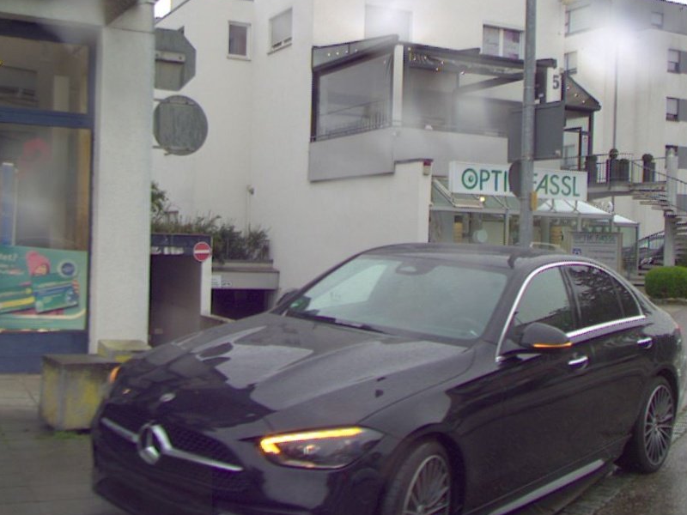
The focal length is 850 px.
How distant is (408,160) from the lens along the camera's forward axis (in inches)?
908

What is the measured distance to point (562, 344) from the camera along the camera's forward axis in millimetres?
4590

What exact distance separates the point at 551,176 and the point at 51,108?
759 inches

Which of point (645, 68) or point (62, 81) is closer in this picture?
point (62, 81)

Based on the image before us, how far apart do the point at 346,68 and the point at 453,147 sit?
5.88 m

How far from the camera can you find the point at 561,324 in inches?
212

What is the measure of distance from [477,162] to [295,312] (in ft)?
61.6

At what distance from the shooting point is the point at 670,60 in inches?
2094

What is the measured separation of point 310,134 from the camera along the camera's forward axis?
91.8 feet

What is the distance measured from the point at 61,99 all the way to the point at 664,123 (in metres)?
50.6

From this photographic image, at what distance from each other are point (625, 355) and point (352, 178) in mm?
20401

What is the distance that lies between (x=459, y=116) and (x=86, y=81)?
944 inches

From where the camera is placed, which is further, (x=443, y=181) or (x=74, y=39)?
(x=443, y=181)

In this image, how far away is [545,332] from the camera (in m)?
4.50

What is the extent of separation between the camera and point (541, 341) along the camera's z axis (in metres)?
4.48

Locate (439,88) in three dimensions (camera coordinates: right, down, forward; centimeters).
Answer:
(332, -577, 3060)

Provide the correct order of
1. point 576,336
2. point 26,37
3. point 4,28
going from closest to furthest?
point 576,336, point 4,28, point 26,37

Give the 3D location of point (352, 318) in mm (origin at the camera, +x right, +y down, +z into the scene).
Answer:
(39, 330, 4908)

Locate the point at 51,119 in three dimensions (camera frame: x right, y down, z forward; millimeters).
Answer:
(-2627, -1196, 7429)

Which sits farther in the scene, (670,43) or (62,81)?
(670,43)

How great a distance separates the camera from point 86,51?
7809mm

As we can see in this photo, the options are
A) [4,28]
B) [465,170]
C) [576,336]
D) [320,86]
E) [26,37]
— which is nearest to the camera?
[576,336]

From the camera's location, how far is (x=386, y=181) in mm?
24025
